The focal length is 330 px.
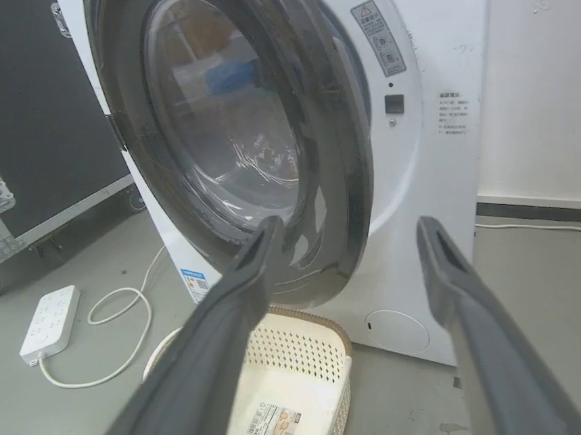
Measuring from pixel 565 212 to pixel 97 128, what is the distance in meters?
1.512

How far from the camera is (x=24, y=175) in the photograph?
1.066 metres

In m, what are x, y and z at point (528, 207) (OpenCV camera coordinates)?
(0.666, -0.027, 0.840)

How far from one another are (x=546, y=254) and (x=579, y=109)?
1.185 ft

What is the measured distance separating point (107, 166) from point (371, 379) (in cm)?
117.0

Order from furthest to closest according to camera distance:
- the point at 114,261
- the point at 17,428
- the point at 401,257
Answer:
the point at 114,261 > the point at 17,428 > the point at 401,257

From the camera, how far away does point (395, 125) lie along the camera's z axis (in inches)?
15.38

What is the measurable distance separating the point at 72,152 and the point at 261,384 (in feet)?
3.268

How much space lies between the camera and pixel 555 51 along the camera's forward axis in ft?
2.097

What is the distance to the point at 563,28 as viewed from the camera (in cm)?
61.1

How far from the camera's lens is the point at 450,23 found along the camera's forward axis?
29.3 centimetres

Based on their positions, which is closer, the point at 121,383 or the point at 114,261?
the point at 121,383

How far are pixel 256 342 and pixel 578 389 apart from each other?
574mm

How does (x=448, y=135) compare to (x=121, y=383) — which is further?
(x=121, y=383)

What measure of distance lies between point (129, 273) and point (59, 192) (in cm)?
35.8

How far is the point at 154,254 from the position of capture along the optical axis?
1.171m

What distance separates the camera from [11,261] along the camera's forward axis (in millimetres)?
1275

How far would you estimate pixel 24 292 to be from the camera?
3.779 feet

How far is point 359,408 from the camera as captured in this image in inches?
22.47

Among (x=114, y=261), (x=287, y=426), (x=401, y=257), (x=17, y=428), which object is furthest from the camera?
(x=114, y=261)

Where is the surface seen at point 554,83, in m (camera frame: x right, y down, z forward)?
(0.611, -0.313, 0.669)

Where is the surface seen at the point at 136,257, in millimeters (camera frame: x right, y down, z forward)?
(-503, 130, 1183)
